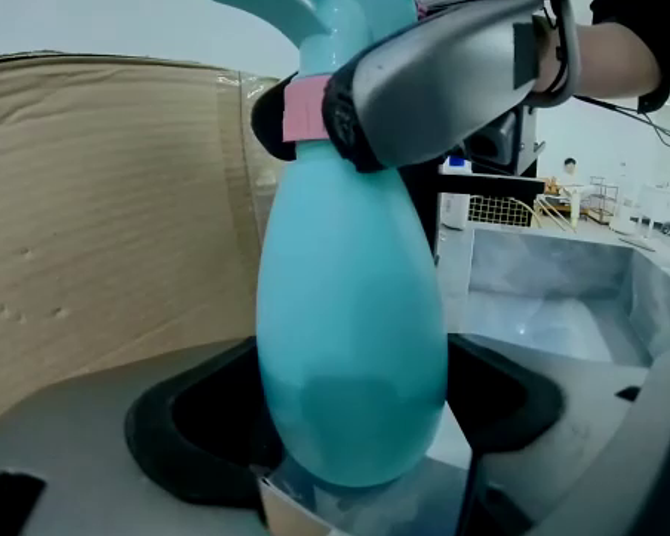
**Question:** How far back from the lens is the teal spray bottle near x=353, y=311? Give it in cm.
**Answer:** 7 cm

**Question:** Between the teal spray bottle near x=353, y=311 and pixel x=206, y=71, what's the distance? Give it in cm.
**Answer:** 17 cm

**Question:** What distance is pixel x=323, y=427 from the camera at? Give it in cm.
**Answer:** 8 cm

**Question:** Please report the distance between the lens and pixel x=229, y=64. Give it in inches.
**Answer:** 5 in

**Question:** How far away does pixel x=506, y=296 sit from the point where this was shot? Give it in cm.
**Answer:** 40 cm

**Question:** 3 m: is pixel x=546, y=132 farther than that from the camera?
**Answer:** no

